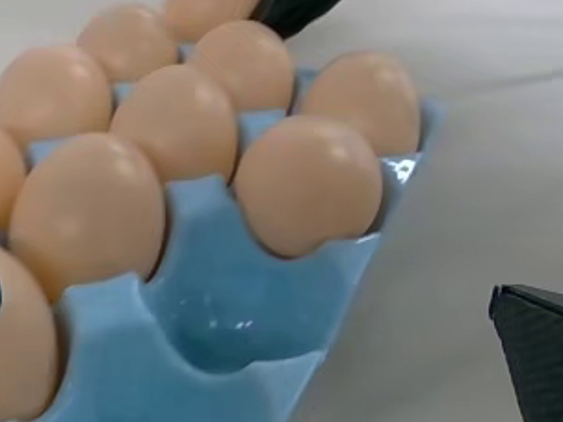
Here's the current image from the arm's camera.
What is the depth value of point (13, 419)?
5.6 in.
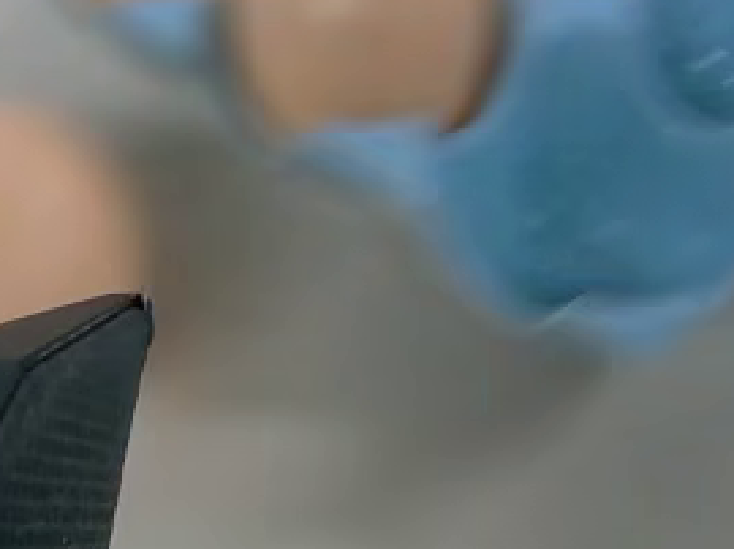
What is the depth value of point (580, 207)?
6.2 in.
